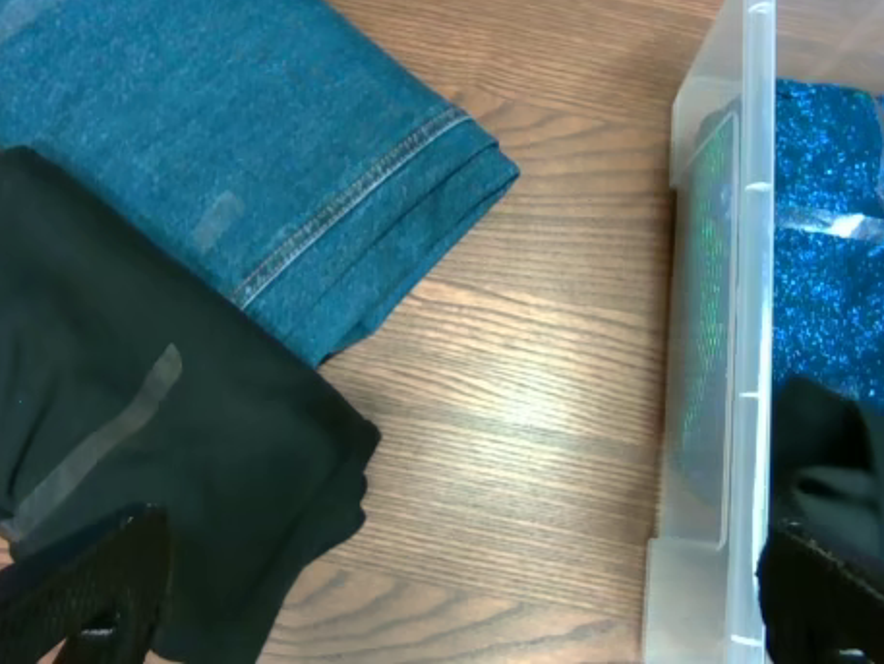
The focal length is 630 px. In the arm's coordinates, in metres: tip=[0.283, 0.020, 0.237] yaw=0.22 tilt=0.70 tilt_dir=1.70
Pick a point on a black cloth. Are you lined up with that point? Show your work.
Black cloth: pixel (53, 308)
Where the gripper would land, going straight down: (430, 489)
Gap right in the image ≈ -0.177 m
Gap up in the image ≈ 0.080 m
Image right, in the arm's axes = (cos(yaw), sin(yaw)) = (cos(0.22), sin(0.22)) = (0.976, 0.218)
Image up, in the arm's axes = (-sin(yaw), cos(yaw)) = (-0.218, 0.976)
Move = gap right × image right + gap up × image up = -0.177 × (0.976, 0.218) + 0.080 × (-0.218, 0.976) = (-0.190, 0.039) m
Target = tip + move = (0.283, 0.020) + (-0.190, 0.039) = (0.093, 0.059) m
Length of the move = √((-0.190)² + 0.039²) = 0.194 m
Lined up (within 0.02 m)? 0.194 ≥ 0.02, so no
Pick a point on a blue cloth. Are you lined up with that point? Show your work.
Blue cloth: pixel (186, 82)
Where the gripper would land, going straight down: (430, 489)
Gap right in the image ≈ -0.129 m
Gap up in the image ≈ 0.200 m
Image right, in the arm's axes = (cos(yaw), sin(yaw)) = (cos(0.22), sin(0.22)) = (0.976, 0.218)
Image up, in the arm's axes = (-sin(yaw), cos(yaw)) = (-0.218, 0.976)
Move = gap right × image right + gap up × image up = -0.129 × (0.976, 0.218) + 0.200 × (-0.218, 0.976) = (-0.170, 0.167) m
Target = tip + move = (0.283, 0.020) + (-0.170, 0.167) = (0.113, 0.187) m
Length of the move = √((-0.170)² + 0.167²) = 0.238 m
Lined up (within 0.02 m)? 0.238 ≥ 0.02, so no
